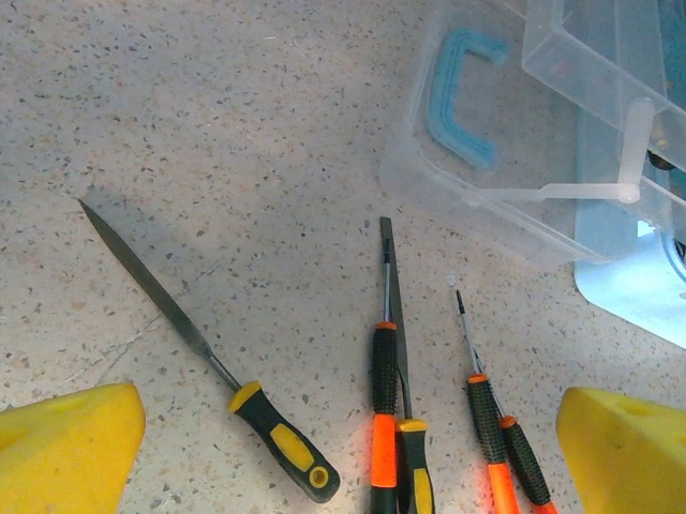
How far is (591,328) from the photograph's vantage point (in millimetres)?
293

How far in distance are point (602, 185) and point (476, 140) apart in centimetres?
10.5

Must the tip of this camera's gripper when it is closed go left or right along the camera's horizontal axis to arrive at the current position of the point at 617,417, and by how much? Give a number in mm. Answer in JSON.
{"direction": "right", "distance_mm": 48}

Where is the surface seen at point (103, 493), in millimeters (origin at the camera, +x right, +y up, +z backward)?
(-47, -47, -81)

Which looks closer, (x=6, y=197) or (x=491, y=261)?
(x=6, y=197)

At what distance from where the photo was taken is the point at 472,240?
10.90 inches

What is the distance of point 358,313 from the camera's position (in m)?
0.228

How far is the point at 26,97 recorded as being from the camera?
0.198m

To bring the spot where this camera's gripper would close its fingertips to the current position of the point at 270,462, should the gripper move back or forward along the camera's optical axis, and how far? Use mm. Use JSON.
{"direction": "forward", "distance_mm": 94}

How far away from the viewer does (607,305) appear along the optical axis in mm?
295

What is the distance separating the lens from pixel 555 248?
0.815 feet

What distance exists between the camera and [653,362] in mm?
307

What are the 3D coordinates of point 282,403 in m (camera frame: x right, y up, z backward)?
(-0.029, -0.070, -0.197)

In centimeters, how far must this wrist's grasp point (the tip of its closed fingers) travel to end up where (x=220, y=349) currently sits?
11.8

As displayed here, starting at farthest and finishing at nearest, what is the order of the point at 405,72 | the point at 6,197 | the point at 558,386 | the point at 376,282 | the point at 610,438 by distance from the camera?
1. the point at 405,72
2. the point at 558,386
3. the point at 376,282
4. the point at 6,197
5. the point at 610,438

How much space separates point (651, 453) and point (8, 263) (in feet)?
0.721

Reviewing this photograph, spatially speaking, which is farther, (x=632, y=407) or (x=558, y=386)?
(x=558, y=386)

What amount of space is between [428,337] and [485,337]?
4.1cm

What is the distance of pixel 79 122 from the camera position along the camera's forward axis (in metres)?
0.204

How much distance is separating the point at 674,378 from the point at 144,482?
360 millimetres

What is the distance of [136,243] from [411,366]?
0.505 ft

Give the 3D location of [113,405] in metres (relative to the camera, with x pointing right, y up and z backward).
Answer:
(-0.046, -0.030, -0.084)

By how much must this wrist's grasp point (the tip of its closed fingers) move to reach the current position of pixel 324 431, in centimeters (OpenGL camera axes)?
(-1.0, -5.0, -10.7)

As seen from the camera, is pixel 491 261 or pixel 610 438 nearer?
pixel 610 438

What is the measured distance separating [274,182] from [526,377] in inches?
7.61

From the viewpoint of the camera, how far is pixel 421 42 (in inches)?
12.75

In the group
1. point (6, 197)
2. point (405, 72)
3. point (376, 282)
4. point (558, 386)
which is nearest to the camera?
point (6, 197)
